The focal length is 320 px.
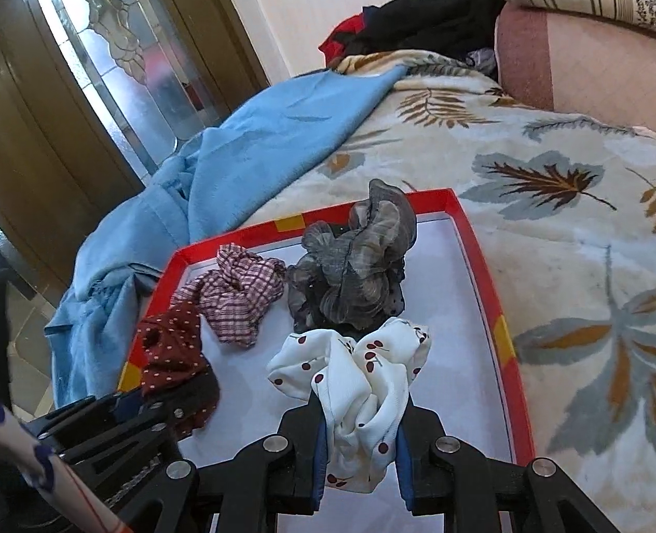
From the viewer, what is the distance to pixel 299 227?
0.884 ft

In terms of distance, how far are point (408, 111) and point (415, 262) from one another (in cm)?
30.9

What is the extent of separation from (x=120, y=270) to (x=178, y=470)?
0.989 ft

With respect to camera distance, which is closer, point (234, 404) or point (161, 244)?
point (234, 404)

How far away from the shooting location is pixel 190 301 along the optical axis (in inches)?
8.09

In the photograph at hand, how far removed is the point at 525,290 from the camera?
0.596 ft

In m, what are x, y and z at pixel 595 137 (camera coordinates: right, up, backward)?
(0.335, 0.182, -0.278)

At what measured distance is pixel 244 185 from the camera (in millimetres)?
375

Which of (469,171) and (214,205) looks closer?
(469,171)

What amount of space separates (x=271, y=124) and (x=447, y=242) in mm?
435

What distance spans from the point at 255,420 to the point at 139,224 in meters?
0.287

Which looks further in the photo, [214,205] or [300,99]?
[300,99]

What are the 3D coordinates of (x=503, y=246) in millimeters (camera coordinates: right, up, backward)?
(130, 17, -212)

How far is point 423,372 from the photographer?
16.5 cm

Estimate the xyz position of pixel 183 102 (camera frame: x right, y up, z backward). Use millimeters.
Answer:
(-481, 548, -875)

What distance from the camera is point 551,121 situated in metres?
0.328

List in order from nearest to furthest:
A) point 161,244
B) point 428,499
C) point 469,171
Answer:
point 428,499
point 469,171
point 161,244

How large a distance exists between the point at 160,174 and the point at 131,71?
549mm

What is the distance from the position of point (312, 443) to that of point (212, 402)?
11.7 centimetres

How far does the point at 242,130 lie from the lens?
1.749ft

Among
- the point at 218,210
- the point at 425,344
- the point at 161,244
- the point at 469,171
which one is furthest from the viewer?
the point at 218,210

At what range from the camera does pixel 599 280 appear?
16.1cm

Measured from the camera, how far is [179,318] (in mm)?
180
